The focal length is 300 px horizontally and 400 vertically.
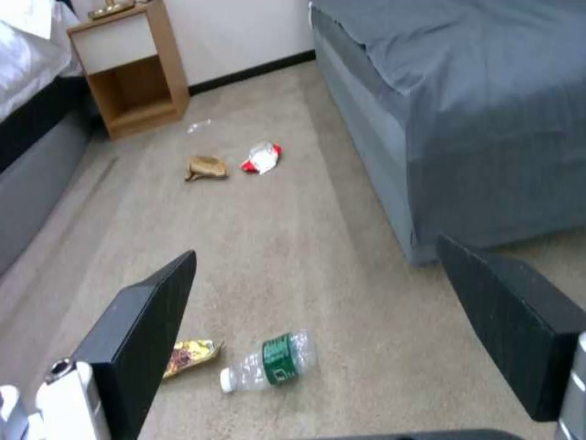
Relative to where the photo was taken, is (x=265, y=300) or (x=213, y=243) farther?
(x=213, y=243)

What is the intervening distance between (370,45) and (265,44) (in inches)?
49.61

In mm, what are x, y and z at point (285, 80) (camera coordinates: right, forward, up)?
(-46, 1738, 593)

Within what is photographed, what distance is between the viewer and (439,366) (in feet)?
1.716

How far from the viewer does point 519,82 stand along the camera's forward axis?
0.471 metres

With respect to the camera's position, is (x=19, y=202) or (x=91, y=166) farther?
(x=91, y=166)

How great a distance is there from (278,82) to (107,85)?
0.944m

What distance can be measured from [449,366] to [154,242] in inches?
32.60

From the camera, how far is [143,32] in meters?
1.439

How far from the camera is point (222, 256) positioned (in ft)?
2.744

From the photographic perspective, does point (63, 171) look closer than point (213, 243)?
No

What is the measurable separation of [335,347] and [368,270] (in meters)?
0.175

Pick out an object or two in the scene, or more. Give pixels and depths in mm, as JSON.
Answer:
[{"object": "wrapper", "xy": [188, 355], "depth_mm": 628}, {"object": "bottle", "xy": [270, 361], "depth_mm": 526}]

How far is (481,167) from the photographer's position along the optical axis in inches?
19.60

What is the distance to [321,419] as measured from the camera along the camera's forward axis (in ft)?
1.661

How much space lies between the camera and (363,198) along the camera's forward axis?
88.2 centimetres

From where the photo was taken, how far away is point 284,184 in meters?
1.017

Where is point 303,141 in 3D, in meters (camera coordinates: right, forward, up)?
(0.041, 1.191, 0.225)
